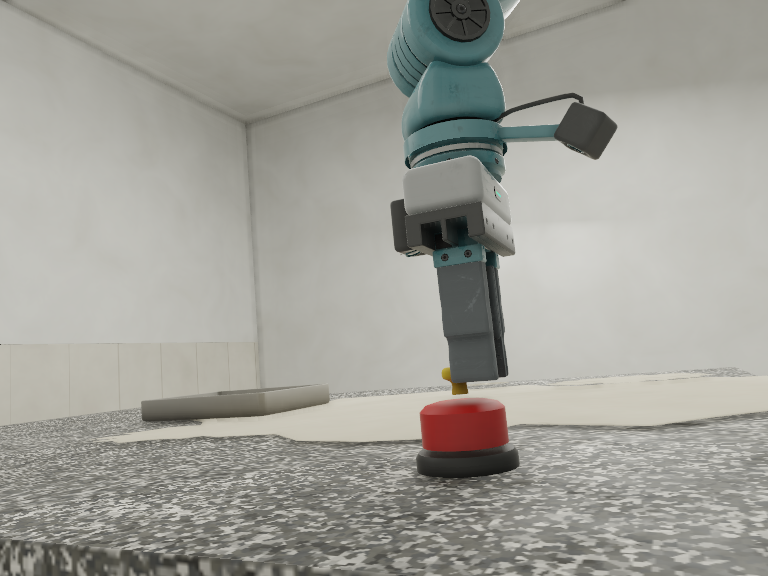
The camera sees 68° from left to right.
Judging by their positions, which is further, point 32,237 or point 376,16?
point 376,16

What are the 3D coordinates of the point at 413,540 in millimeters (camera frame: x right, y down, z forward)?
(12, 101, 227)

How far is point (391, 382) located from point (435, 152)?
11.573 ft

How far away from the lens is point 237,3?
3065mm

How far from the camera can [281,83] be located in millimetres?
3957

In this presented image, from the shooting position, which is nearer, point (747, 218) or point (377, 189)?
point (747, 218)

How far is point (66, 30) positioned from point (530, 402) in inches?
138.11

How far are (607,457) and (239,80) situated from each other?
3990mm

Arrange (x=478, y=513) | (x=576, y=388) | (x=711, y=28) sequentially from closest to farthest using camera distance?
(x=478, y=513)
(x=576, y=388)
(x=711, y=28)

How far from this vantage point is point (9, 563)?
0.926 feet

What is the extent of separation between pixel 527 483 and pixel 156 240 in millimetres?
3623

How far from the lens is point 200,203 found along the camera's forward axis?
13.038 feet

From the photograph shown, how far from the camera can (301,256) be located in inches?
166.04

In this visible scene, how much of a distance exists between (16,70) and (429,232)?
3.359m

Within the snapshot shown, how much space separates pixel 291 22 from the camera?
128.90 inches

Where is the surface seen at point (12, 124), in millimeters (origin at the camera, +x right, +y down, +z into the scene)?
(-1865, -821, 2843)

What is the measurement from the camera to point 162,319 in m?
3.531

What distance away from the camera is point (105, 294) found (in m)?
3.190

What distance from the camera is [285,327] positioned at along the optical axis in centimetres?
423.0

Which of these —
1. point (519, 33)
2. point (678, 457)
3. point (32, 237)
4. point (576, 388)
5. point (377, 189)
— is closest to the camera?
point (678, 457)

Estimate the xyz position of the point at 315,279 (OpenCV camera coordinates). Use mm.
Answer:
(-502, -62, 4147)

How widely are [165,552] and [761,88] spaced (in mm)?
3656

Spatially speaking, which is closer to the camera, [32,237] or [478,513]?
[478,513]
